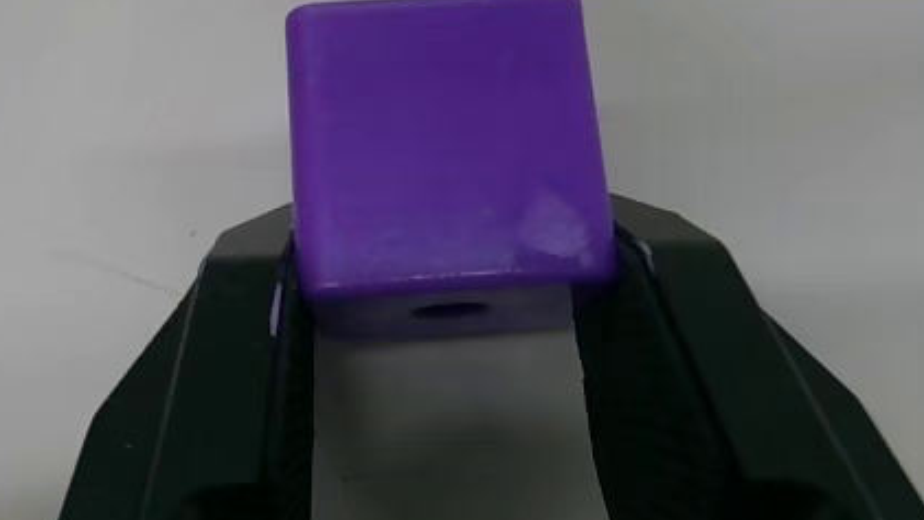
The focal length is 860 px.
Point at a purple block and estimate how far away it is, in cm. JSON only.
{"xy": [451, 194], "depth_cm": 7.6}
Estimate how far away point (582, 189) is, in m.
0.08
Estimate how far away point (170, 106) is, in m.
0.11
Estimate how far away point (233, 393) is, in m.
0.06
